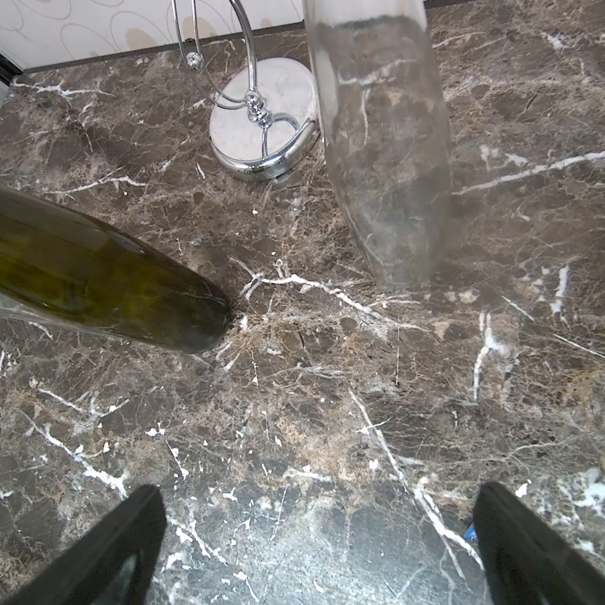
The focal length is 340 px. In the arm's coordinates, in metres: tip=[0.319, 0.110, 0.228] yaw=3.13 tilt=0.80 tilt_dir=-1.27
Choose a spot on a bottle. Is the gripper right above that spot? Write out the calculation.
Bottle: at (25, 250)
Going straight down, the gripper lands at: (398, 442)
Error right in the picture ≈ -0.177 m
Error up in the picture ≈ 0.101 m
Picture right, in the arm's axes = (cos(yaw), sin(yaw)) = (cos(3.13), sin(3.13)) = (-1.000, 0.012)
Picture up, in the arm's axes = (-sin(yaw), cos(yaw)) = (-0.012, -1.000)
Move = error right × picture right + error up × picture up = -0.177 × (-1.000, 0.012) + 0.101 × (-0.012, -1.000) = (0.176, -0.103) m
Target = tip + move = (0.319, 0.110) + (0.176, -0.103) = (0.495, 0.007) m
Length of the move = √(0.176² + (-0.103)²) = 0.204 m
Lined up (within 0.02 m)? 0.204 ≥ 0.02, so no
